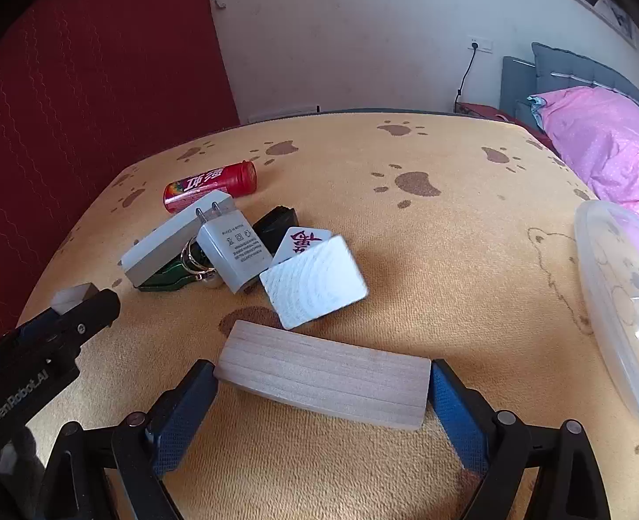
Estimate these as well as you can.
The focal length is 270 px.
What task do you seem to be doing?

picking up a wooden block

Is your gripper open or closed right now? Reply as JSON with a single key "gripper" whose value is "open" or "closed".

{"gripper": "open"}

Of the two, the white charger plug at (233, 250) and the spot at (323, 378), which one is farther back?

The white charger plug.

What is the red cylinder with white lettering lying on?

the tan paw-print cloth

